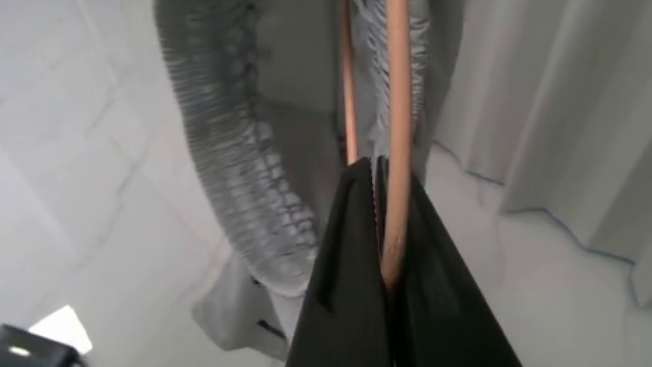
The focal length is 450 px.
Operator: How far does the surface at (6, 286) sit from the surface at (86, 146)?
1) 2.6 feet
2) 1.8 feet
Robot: 2
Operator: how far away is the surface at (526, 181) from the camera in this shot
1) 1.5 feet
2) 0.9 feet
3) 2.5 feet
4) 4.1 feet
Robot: 4
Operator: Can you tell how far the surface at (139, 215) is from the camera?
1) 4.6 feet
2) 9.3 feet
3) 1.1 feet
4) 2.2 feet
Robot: 1
